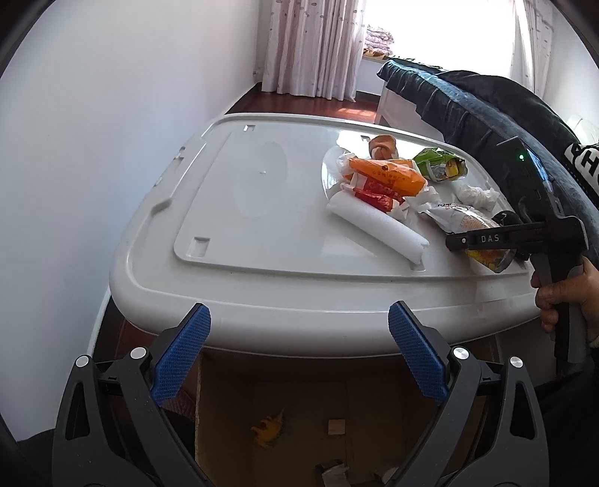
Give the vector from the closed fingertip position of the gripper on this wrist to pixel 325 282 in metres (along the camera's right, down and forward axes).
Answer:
(0.022, 0.000, 0.076)

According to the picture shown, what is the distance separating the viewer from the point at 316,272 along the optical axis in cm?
20.9

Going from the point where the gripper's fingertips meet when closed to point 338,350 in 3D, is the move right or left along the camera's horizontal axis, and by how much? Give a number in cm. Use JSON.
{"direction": "right", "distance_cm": 3.0}

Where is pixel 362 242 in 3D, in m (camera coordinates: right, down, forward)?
(0.066, -0.001, 0.240)

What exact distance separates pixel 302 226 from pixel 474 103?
2.219 feet

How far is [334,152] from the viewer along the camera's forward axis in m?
0.36

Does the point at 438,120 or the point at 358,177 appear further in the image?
the point at 438,120

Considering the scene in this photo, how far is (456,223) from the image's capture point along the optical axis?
0.22 meters

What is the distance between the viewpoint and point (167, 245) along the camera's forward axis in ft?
0.70

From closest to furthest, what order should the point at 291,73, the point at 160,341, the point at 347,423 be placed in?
1. the point at 160,341
2. the point at 347,423
3. the point at 291,73

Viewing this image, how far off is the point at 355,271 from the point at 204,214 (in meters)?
0.17

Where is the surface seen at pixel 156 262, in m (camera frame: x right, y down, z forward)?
(-0.146, 0.019, 0.200)

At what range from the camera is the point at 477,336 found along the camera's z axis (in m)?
0.18

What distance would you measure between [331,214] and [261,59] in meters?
1.99

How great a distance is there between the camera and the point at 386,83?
3.553 feet

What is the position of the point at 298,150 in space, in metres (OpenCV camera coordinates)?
(-0.004, -0.152, 0.355)

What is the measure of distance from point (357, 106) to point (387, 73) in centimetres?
71.1

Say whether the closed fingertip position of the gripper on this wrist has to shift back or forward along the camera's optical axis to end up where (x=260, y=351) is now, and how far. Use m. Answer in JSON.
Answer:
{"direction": "forward", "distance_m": 0.038}

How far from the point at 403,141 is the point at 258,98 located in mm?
1656

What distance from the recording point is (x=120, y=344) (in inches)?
16.72

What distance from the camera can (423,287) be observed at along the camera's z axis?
0.687ft

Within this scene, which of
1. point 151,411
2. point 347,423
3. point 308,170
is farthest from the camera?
point 347,423

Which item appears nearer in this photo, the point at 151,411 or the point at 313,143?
the point at 151,411

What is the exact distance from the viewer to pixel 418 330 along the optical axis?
0.08 meters

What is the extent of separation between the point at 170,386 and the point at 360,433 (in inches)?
19.34

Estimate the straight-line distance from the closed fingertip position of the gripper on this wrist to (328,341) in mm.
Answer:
60

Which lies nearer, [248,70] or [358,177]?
[358,177]
